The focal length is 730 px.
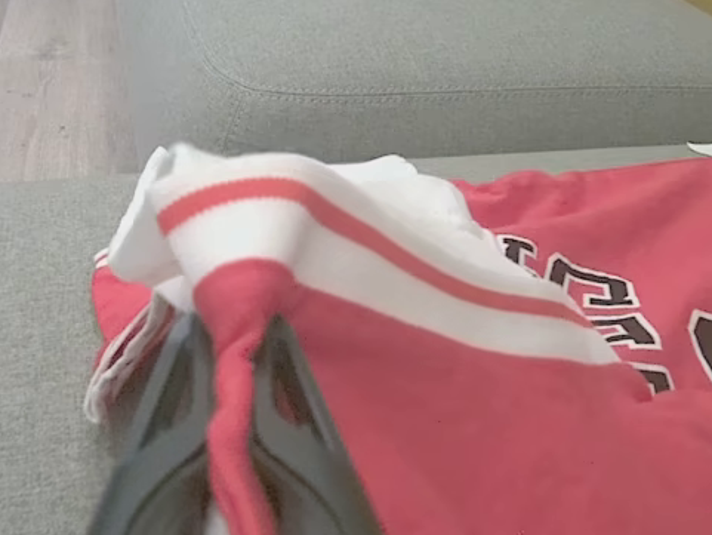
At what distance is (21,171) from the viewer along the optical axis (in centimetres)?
99.8

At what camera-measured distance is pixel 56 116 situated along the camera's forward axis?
3.787ft

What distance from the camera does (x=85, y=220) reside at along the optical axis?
300 millimetres

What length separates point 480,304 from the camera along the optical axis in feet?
0.484

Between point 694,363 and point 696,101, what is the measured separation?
1.518ft

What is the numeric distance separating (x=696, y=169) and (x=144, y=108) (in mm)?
504

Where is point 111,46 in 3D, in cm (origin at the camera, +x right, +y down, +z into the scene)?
(-50.1, -45.8, 143.1)

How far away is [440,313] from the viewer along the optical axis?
0.456 ft

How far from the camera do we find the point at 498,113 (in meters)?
0.588

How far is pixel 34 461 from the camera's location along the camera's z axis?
0.189 metres

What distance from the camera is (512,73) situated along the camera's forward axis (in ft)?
1.964

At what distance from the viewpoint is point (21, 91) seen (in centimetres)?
120.9

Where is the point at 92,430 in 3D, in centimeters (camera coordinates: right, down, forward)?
(-7.6, 4.8, 20.1)

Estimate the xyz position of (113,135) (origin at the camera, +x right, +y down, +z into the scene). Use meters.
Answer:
(-0.393, -0.216, 1.130)

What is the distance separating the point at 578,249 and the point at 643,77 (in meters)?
0.388

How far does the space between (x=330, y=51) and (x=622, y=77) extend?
0.241 m

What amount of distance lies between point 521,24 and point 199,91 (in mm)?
280
